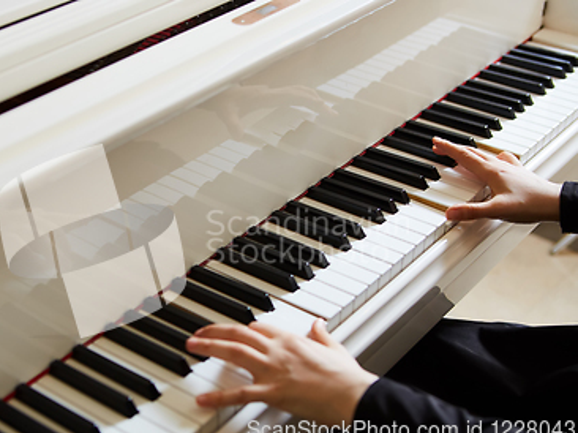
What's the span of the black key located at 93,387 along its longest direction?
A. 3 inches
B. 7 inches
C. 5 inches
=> A
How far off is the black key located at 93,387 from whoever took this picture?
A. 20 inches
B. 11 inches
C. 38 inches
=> C
